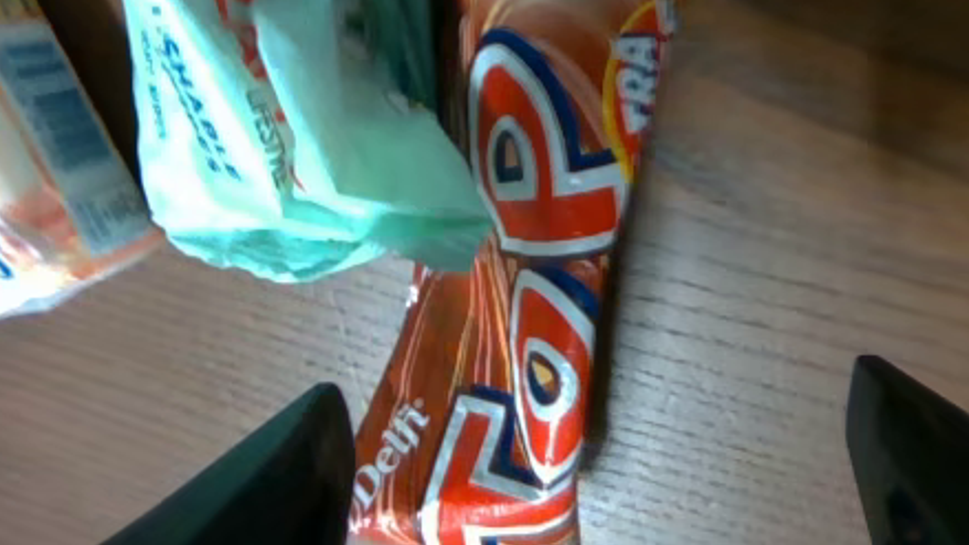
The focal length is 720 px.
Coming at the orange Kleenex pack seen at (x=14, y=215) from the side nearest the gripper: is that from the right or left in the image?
right
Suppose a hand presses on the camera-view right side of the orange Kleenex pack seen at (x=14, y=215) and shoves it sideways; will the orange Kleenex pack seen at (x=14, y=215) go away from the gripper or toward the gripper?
away from the gripper
